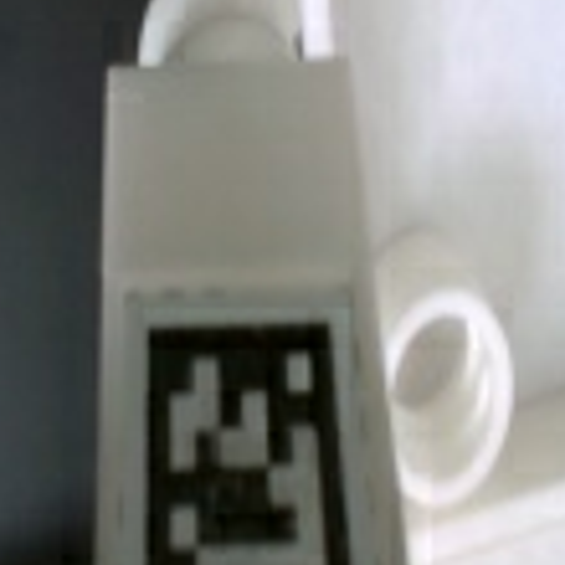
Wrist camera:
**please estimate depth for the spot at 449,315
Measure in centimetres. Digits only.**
21.6

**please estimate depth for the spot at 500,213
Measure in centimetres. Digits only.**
22.3

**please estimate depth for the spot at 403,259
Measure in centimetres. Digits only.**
21.0

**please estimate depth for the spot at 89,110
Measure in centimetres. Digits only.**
20.5

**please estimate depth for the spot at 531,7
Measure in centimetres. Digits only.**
21.4

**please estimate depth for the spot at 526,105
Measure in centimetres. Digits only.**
21.9

